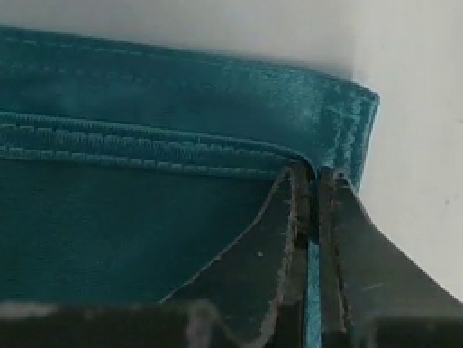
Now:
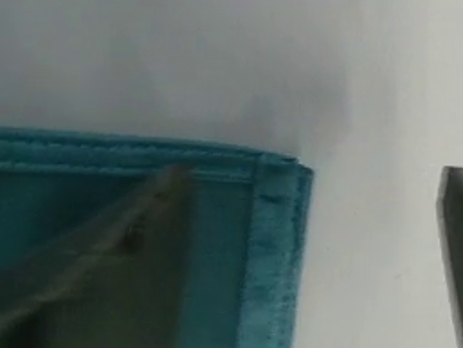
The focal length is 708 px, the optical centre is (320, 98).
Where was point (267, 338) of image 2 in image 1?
hidden
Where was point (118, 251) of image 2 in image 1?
on the gripper
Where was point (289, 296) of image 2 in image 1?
hidden
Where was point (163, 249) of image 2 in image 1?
on the gripper
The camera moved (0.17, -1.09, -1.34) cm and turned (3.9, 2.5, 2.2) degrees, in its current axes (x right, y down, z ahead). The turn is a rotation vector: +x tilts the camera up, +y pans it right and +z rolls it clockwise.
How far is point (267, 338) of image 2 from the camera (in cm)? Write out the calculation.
Match in image 1: hidden, so can't triangulate
Depth by eye ≈ 16.8 cm
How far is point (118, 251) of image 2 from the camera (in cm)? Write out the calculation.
Match in image 1: it moves with the camera, so can't triangulate
Depth by eye ≈ 9.8 cm
